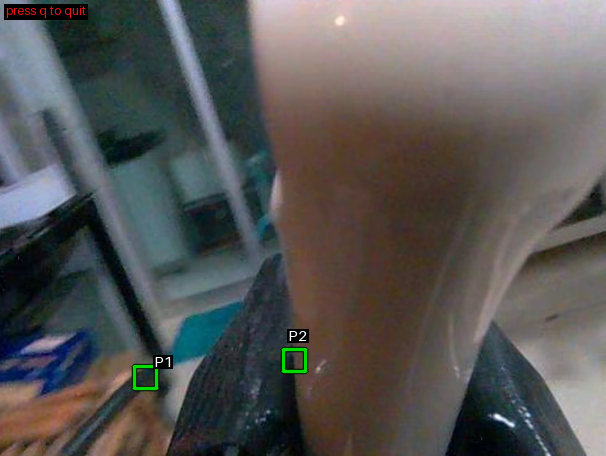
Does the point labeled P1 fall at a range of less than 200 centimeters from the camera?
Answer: Yep.
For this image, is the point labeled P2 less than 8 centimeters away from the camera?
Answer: Yep.
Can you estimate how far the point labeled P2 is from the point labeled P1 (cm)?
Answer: Roughly 82.4 centimeters.
